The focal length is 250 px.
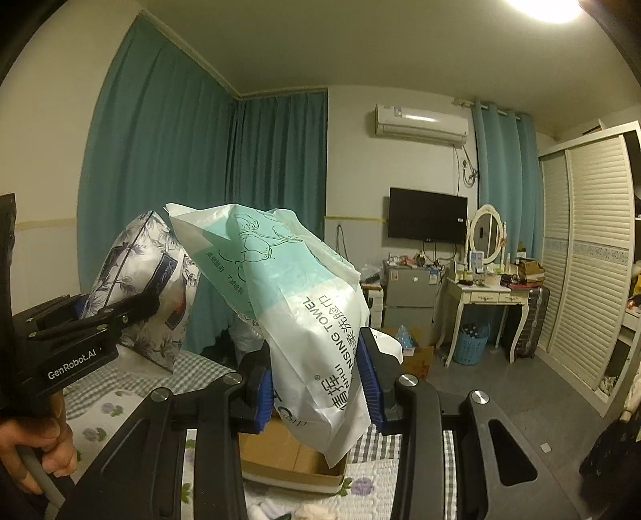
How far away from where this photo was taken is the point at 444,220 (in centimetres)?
195.1

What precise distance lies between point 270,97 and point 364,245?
180.1 centimetres

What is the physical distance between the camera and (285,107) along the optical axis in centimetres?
206.9

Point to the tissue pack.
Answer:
(148,280)

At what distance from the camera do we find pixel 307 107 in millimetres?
2042

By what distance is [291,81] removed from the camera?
6.108 ft

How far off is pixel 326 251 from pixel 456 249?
2.28m

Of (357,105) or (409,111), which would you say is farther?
(357,105)

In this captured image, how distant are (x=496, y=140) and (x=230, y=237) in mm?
2682

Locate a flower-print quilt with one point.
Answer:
(100, 420)

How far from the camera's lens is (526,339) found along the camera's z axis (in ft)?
5.35

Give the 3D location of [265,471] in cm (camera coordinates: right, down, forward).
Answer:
(-8.7, 32.1, 28.6)

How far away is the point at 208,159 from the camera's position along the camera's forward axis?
1.79m

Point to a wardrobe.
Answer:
(589, 260)

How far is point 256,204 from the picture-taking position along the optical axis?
224.9 centimetres

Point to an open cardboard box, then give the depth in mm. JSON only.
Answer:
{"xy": [289, 460], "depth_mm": 383}

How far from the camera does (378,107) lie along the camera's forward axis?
5.771ft

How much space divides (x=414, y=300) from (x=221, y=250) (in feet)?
6.19

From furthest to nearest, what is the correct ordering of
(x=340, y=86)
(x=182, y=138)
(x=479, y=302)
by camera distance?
(x=340, y=86) > (x=479, y=302) > (x=182, y=138)

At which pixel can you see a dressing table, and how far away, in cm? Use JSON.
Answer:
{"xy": [485, 296], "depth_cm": 164.2}

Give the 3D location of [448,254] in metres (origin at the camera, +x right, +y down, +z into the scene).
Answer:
(1.170, -0.131, 2.039)

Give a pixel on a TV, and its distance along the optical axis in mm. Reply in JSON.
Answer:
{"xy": [428, 218], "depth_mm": 1970}

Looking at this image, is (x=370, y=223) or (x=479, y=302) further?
(x=370, y=223)
